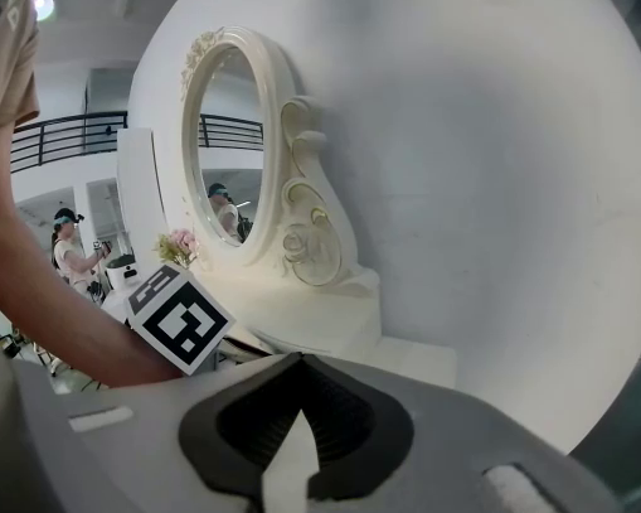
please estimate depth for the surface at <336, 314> Around 261 mm
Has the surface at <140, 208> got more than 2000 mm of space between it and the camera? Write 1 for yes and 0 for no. 0
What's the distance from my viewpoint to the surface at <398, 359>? Around 274 mm
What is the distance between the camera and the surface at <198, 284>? Around 138 mm
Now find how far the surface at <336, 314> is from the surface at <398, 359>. Around 134 mm
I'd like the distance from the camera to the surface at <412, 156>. Around 241 mm
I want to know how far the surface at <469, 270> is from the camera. Around 237 mm
